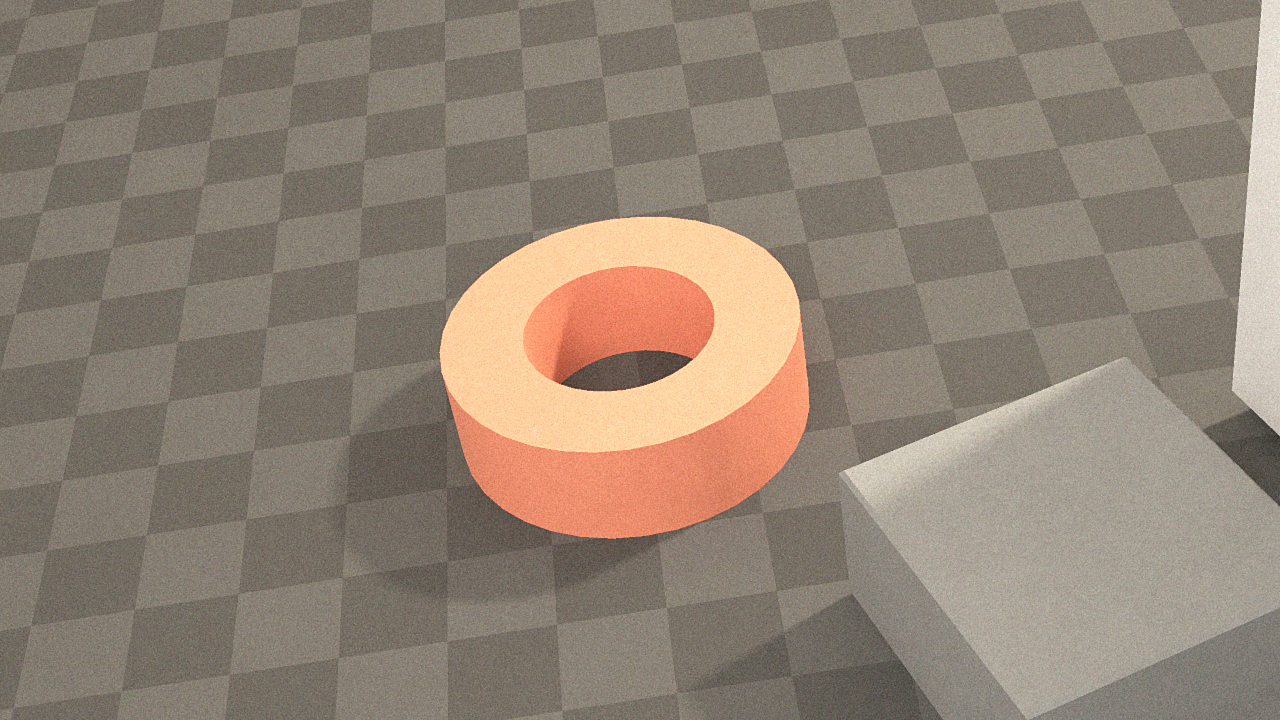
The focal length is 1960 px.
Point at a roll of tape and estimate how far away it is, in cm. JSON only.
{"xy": [643, 433], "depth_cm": 30.2}
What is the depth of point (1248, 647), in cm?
25.3
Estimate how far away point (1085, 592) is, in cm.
25.7
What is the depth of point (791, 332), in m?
0.315
